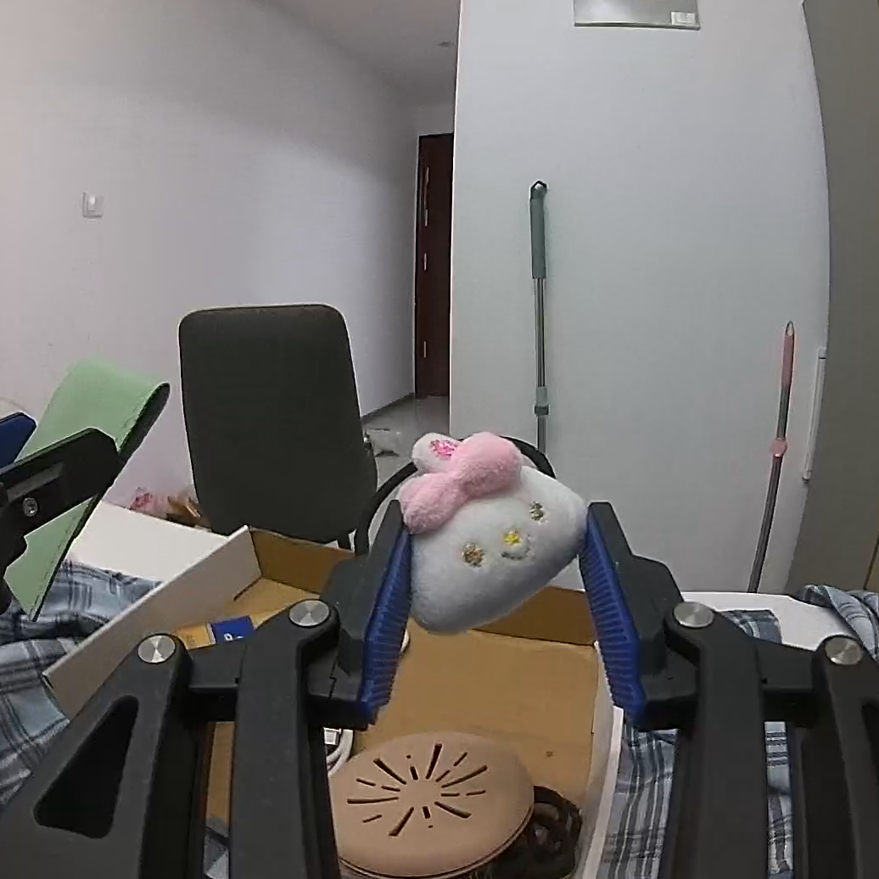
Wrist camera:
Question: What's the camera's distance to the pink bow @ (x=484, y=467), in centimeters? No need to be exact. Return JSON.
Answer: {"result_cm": 11}

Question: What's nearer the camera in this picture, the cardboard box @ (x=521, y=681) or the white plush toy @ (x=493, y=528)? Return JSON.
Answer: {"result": "white plush toy"}

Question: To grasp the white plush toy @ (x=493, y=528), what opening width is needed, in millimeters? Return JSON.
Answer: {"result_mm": 37}

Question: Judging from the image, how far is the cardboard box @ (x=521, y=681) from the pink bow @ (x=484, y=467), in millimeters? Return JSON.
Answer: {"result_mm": 195}

